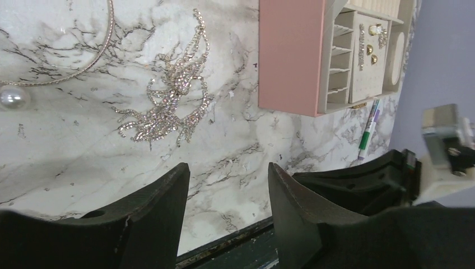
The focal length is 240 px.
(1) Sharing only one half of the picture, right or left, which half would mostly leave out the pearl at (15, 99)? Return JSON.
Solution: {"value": "right"}
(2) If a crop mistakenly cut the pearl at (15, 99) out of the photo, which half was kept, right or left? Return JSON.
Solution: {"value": "right"}
